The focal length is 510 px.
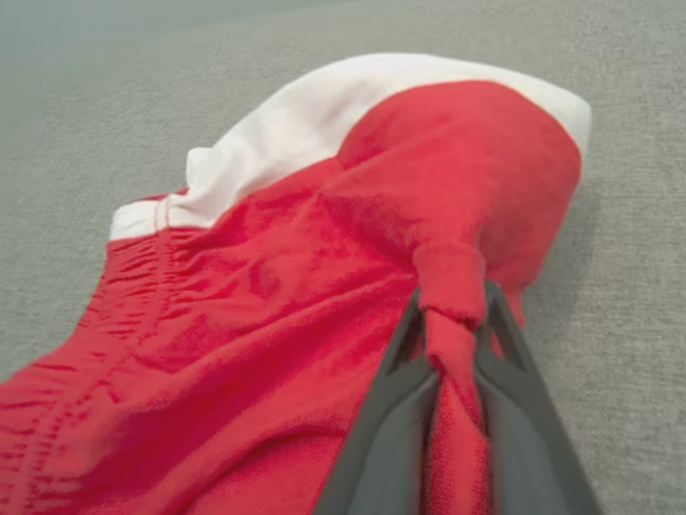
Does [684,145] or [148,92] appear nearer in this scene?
[684,145]

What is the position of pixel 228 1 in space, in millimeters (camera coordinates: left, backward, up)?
(146, -696, 333)

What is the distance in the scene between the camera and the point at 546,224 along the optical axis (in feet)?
0.421

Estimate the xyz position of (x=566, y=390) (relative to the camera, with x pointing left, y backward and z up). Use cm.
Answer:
(-5.9, -12.7, -3.6)

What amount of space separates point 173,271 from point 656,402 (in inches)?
5.86

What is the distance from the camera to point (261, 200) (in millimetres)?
178

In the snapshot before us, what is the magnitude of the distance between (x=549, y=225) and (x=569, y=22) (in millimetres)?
160

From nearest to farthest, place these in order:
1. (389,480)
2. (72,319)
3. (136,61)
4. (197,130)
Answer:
(389,480) < (72,319) < (197,130) < (136,61)

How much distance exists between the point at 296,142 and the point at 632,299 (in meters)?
0.124

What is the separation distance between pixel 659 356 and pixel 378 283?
77 mm

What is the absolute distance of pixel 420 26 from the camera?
0.280m

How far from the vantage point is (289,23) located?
1.140 feet

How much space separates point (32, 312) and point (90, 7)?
0.697 metres

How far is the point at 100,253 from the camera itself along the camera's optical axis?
0.236 metres

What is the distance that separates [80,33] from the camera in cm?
81.8

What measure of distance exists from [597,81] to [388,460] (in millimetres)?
191

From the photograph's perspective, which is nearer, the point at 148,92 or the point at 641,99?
the point at 641,99

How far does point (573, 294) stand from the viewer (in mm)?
141

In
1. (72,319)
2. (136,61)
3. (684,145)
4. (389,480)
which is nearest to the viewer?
(389,480)

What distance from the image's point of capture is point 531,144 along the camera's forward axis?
0.417 feet

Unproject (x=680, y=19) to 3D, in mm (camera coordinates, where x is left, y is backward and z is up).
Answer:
(-153, -207, 110)

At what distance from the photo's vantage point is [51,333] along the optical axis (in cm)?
21.5

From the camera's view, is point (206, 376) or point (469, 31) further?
point (469, 31)
